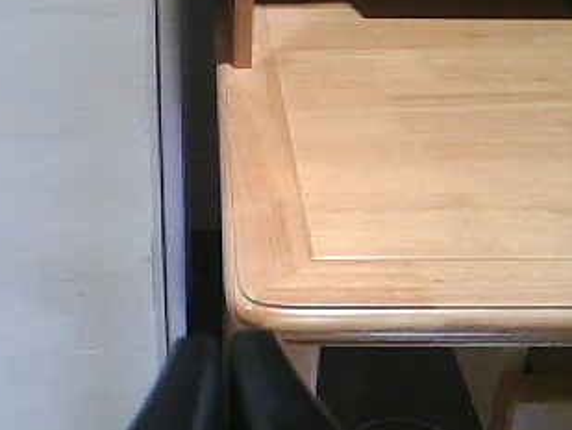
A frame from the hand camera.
what's the real distance the surface at <373, 308> to the surface at <374, 414>
=> 1.026m
what's the real distance the surface at <341, 217> to the surface at <232, 304>
=> 0.099m
what's the real distance the surface at <443, 334> to the surface at <447, 301>
=> 0.017m
Compute the depth of the surface at <443, 334> in camera coordinates.
=> 0.467m
Distance of the surface at <374, 414> from the lens?
=> 1.451m
